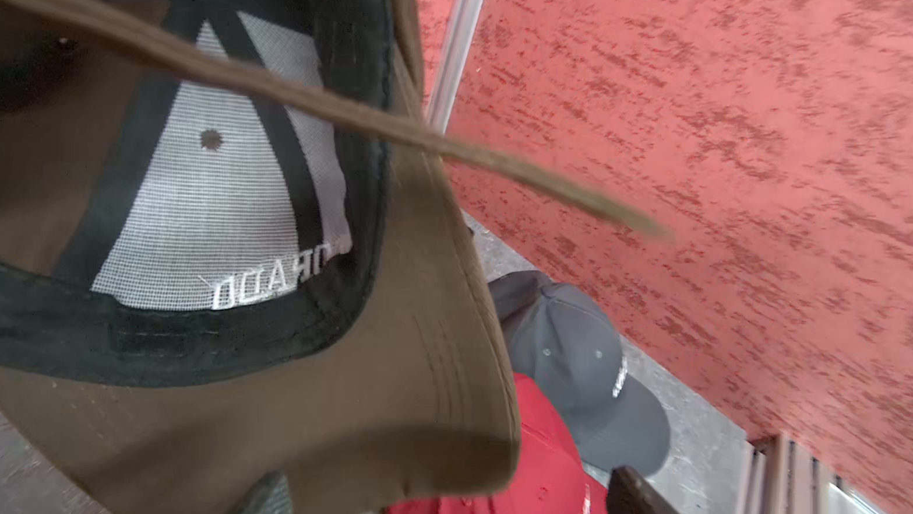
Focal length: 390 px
**Is the cap located at (559,332) found on the right side of the jaws from the camera's view? (yes/no)**
yes

**Distance the end effector must still advance to draw level with the cap located at (559,332)? Tell me briefly.**
26.9 centimetres more.

